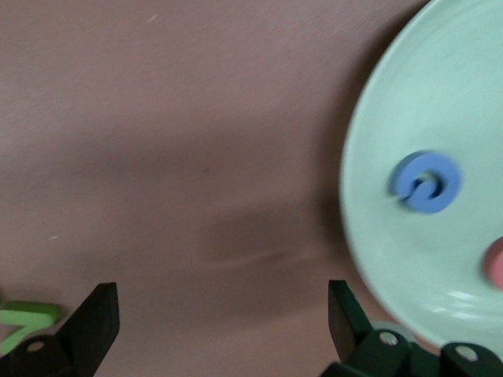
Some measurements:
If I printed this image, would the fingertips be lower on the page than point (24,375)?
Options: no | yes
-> no
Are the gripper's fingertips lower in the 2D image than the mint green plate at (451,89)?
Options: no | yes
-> yes
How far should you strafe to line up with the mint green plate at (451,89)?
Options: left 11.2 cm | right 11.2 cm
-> right 11.2 cm
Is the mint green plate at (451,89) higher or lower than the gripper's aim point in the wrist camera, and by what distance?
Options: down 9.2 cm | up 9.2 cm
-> up 9.2 cm
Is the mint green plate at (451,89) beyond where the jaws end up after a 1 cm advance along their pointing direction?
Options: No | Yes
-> Yes
